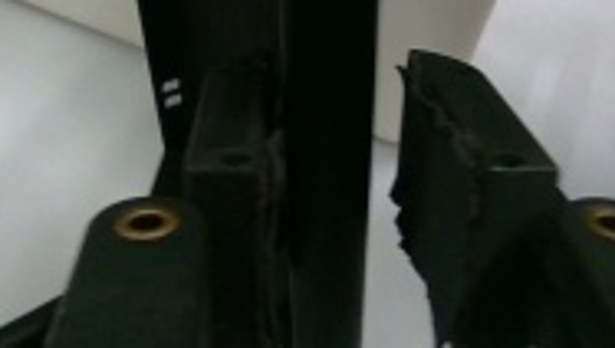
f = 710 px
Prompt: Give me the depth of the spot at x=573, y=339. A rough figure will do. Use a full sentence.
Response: In camera coordinates, the spot at x=573, y=339 has a depth of 7 cm.

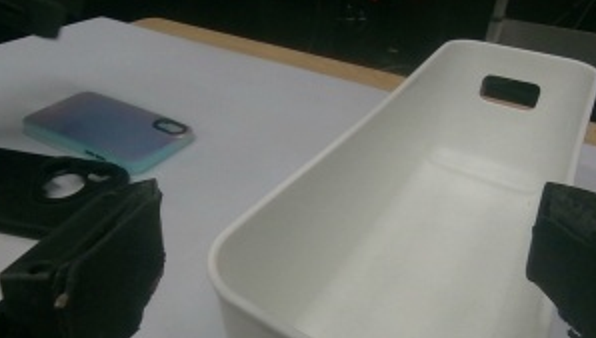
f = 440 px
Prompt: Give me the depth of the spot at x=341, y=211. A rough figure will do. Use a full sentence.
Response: In camera coordinates, the spot at x=341, y=211 has a depth of 22 cm.

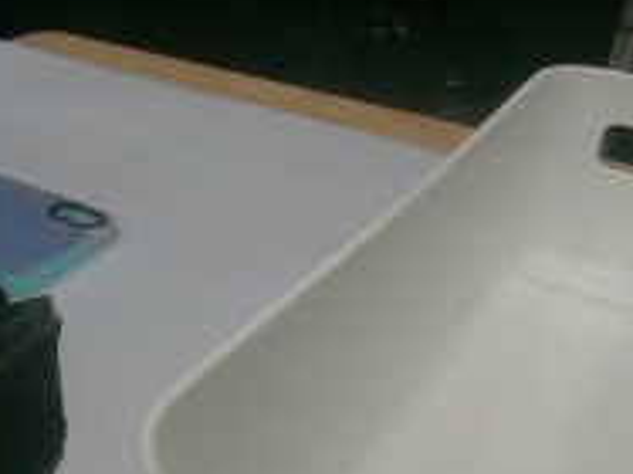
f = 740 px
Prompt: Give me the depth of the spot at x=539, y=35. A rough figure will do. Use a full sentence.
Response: In camera coordinates, the spot at x=539, y=35 has a depth of 169 cm.

